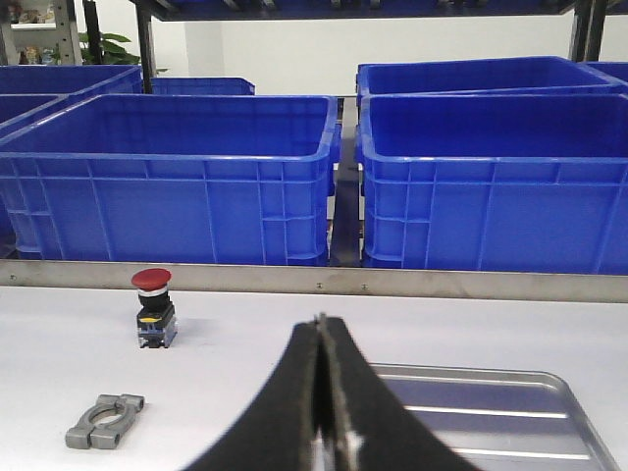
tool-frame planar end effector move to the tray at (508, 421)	right: 154mm and down: 215mm
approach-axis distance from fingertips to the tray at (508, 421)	215mm
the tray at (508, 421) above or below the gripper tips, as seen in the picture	below
